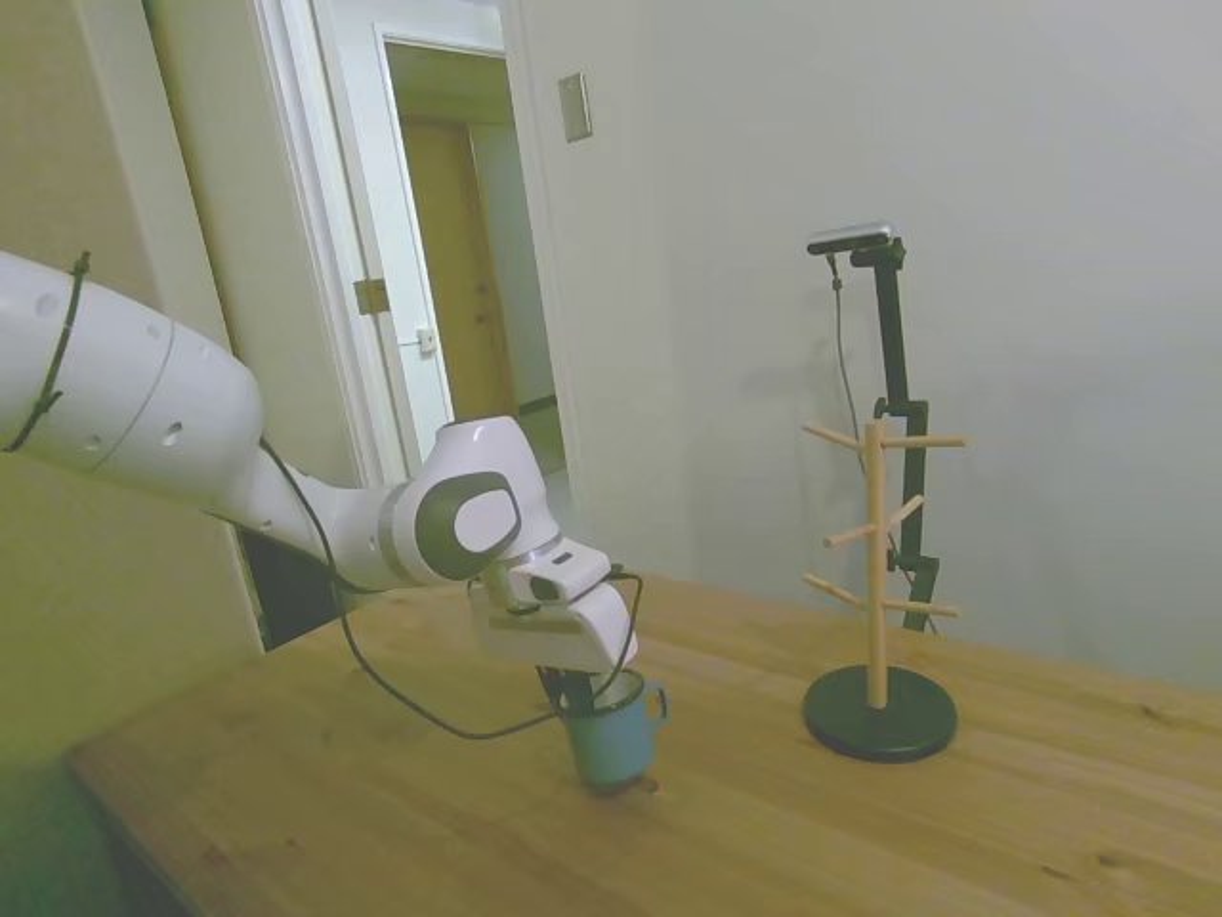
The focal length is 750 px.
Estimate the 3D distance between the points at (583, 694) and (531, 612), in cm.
10.8
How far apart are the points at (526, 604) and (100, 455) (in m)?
0.379
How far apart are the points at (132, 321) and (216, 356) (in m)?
0.051
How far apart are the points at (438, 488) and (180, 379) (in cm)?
21.5
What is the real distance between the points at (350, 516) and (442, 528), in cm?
10.9
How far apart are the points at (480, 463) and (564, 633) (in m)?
0.181
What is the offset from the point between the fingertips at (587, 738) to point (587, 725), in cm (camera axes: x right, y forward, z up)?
0.0, -1.4, 1.9
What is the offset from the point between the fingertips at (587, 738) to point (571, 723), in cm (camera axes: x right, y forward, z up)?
-1.5, -1.0, 1.9
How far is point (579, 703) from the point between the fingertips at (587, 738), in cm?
5.0
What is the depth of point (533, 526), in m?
0.696
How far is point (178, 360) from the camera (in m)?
0.448
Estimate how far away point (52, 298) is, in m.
0.406
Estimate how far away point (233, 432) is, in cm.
47.4
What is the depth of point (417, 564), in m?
0.607
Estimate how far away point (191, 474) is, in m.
0.466
